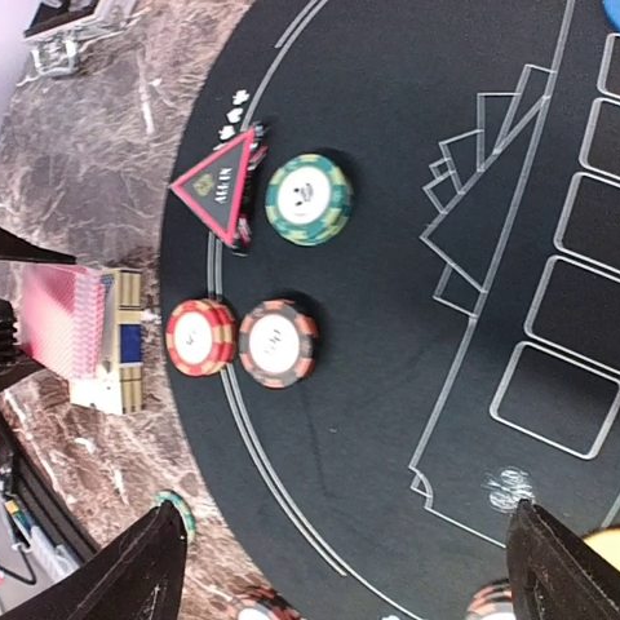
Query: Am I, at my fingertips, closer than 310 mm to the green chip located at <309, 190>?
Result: yes
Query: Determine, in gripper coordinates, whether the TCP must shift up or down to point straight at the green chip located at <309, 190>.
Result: up
